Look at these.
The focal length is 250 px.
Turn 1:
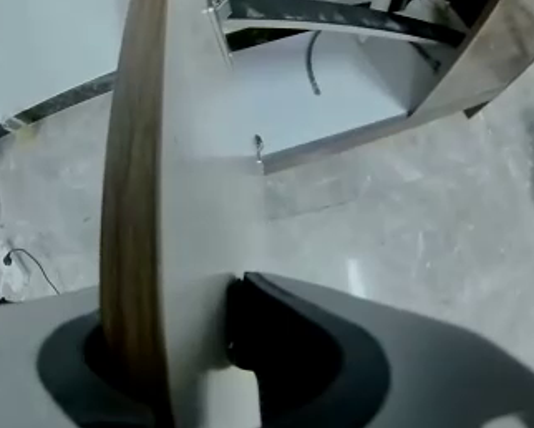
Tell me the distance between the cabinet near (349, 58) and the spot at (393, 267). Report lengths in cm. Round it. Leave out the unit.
54

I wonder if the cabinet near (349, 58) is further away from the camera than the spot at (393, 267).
No.

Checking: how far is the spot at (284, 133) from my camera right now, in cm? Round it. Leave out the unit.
50

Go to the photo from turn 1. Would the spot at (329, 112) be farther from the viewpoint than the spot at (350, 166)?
No.

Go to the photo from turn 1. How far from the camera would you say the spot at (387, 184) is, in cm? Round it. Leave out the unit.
68

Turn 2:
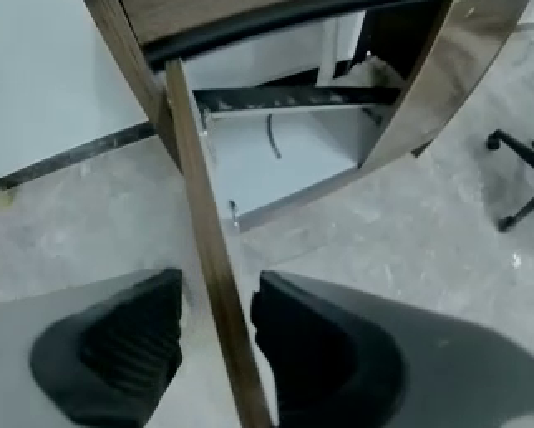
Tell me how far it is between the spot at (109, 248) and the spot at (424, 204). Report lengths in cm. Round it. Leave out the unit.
107

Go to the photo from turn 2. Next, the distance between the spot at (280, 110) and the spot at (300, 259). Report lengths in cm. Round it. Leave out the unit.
48

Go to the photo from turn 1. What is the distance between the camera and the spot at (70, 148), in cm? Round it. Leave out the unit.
75

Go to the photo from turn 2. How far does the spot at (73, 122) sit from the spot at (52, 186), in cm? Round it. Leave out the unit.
34

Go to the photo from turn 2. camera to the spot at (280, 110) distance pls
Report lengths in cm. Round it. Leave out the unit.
40

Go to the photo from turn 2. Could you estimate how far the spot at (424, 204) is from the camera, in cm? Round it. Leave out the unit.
82

